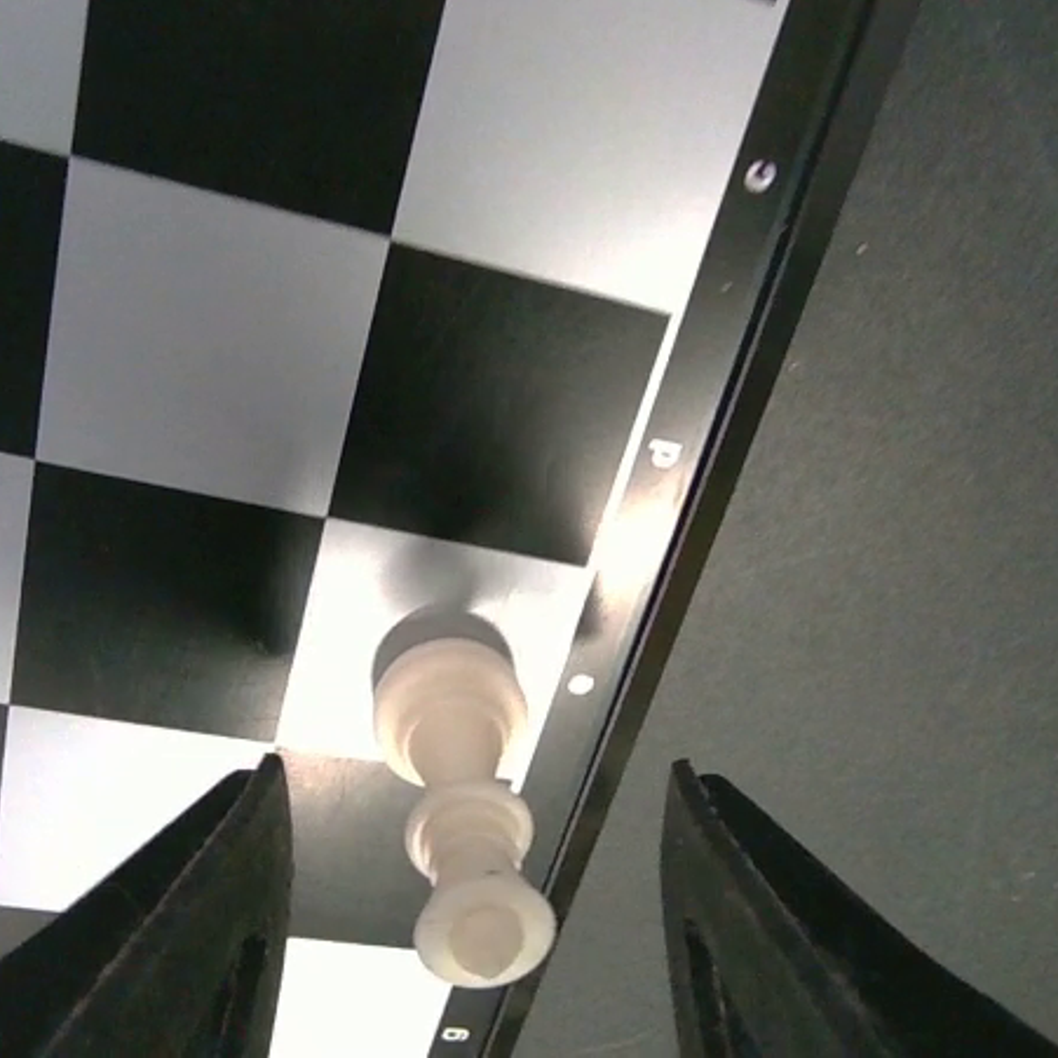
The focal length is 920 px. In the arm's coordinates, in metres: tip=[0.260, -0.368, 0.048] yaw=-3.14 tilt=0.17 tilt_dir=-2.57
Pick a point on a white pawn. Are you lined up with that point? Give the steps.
White pawn: pixel (449, 704)
Spot straight below the gripper: (481, 818)
Offset right in the picture ≈ -0.002 m
Offset up in the picture ≈ 0.007 m
Picture right, in the arm's axes = (cos(yaw), sin(yaw)) = (cos(-3.14), sin(-3.14)) = (-1.000, -0.002)
Picture up, in the arm's axes = (-sin(yaw), cos(yaw)) = (0.002, -1.000)
Move = offset right × picture right + offset up × picture up = -0.002 × (-1.000, -0.002) + 0.007 × (0.002, -1.000) = (0.002, -0.007) m
New position = tip + move = (0.260, -0.368) + (0.002, -0.007) = (0.262, -0.375) m
Length of the move = √(0.002² + (-0.007)²) = 0.007 m
Lined up (within 0.02 m)? 0.007 < 0.02, so yes
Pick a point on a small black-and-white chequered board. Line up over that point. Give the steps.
Small black-and-white chequered board: pixel (202, 294)
Spot straight below the gripper: (481, 818)
Offset right in the picture ≈ -0.025 m
Offset up in the picture ≈ 0.052 m
Picture right, in the arm's axes = (cos(yaw), sin(yaw)) = (cos(-3.14), sin(-3.14)) = (-1.000, -0.002)
Picture up, in the arm's axes = (-sin(yaw), cos(yaw)) = (0.002, -1.000)
Move = offset right × picture right + offset up × picture up = -0.025 × (-1.000, -0.002) + 0.052 × (0.002, -1.000) = (0.025, -0.052) m
New position = tip + move = (0.260, -0.368) + (0.025, -0.052) = (0.285, -0.420) m
Length of the move = √(0.025² + (-0.052)²) = 0.058 m
Lined up to begin with (within 0.02 m)? 0.058 ≥ 0.02, so no
